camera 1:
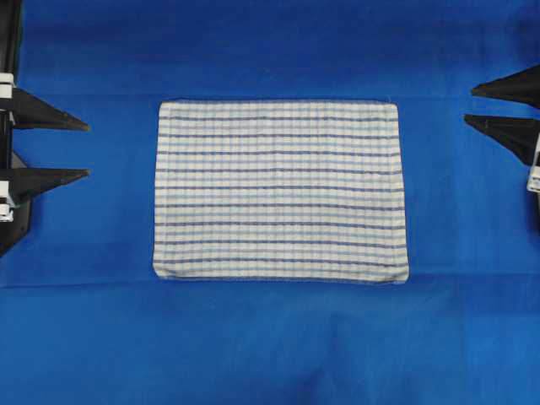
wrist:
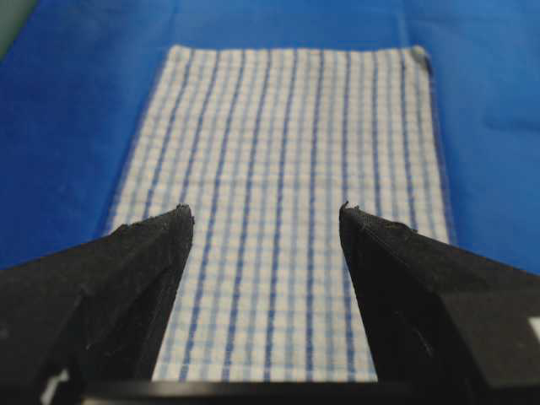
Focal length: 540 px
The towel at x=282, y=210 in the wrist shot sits 42.9 centimetres from the camera.
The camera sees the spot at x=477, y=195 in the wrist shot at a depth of 43.7 centimetres.
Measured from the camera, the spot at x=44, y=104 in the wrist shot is 51.4 centimetres away.
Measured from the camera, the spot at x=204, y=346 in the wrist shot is 35.9 centimetres away.
